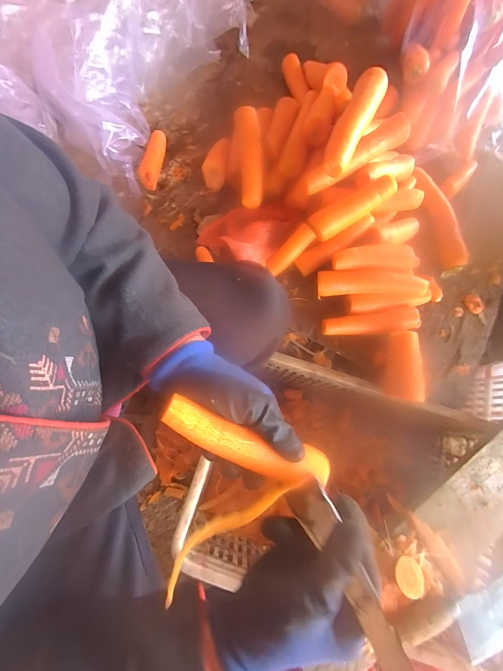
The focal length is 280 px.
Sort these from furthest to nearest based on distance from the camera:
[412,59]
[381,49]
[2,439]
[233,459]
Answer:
[381,49]
[412,59]
[233,459]
[2,439]

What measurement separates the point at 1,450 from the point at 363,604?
26.9cm

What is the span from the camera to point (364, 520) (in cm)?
23.2

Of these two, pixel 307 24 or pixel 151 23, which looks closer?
pixel 151 23

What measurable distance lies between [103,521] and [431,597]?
0.447 metres

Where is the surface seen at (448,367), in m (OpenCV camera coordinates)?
(0.340, 0.055, 0.482)

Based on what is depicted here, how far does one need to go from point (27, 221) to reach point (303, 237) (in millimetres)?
390

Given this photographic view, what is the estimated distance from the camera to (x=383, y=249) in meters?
0.455

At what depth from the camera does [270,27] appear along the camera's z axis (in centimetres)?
66.9

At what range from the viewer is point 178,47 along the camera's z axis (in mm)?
570

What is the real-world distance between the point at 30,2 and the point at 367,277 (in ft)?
2.543

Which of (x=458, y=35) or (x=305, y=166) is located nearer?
(x=305, y=166)

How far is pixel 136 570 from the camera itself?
0.340 metres

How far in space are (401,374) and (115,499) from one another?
0.438m

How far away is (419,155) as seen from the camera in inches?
22.01

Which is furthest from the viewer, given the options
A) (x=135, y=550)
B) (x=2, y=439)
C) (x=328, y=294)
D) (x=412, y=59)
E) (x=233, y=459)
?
(x=412, y=59)

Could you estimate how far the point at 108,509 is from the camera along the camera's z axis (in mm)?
328

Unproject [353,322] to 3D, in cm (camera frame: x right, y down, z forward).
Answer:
(17.4, -2.2, 47.5)

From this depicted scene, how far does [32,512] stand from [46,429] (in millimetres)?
54

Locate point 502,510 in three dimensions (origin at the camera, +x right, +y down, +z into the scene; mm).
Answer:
(374, 260, 415)

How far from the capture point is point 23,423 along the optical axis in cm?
16.6

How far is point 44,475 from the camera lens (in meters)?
0.182

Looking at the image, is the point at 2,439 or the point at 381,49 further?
the point at 381,49
